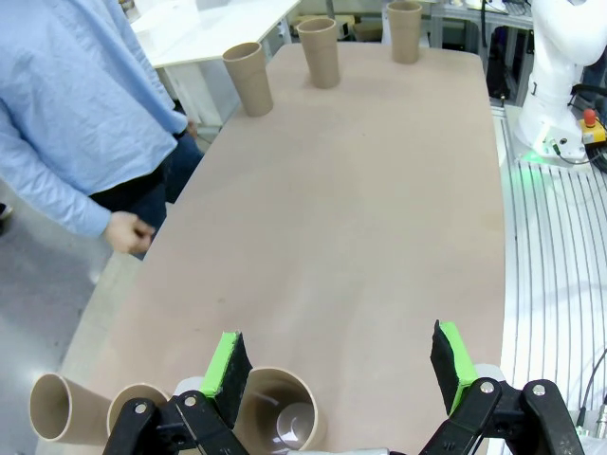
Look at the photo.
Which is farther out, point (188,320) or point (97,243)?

Point (97,243)

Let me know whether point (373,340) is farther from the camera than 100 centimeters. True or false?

False

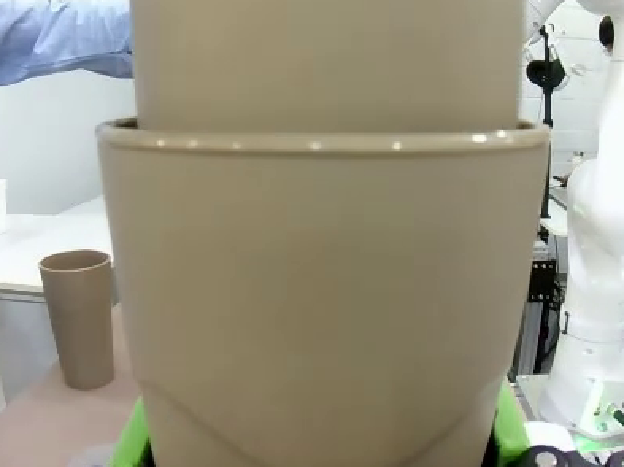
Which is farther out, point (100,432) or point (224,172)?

Point (100,432)

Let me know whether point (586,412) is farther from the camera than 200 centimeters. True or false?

False

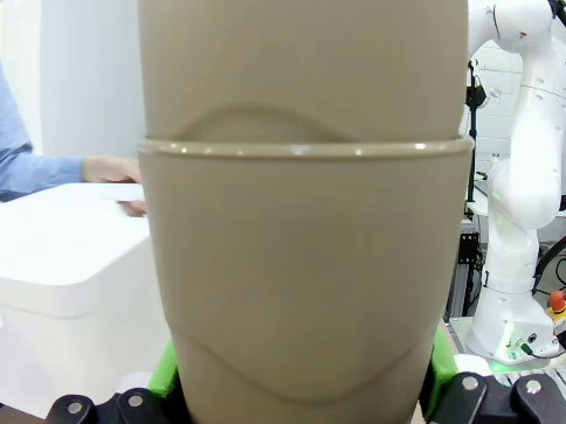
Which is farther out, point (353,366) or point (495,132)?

Point (495,132)

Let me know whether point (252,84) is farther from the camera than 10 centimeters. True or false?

False

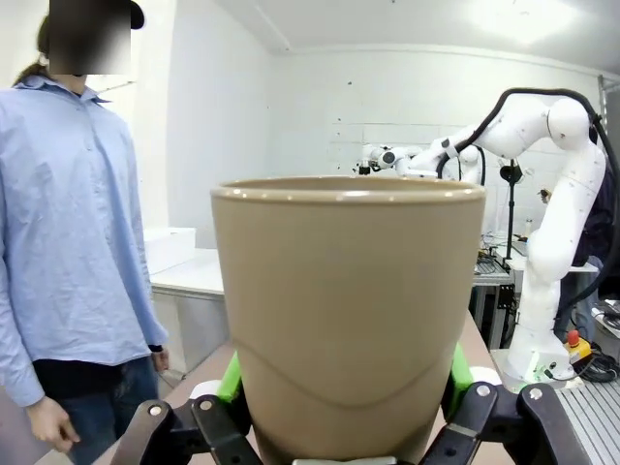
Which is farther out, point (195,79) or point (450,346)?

Point (195,79)

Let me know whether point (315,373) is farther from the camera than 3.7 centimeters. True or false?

True

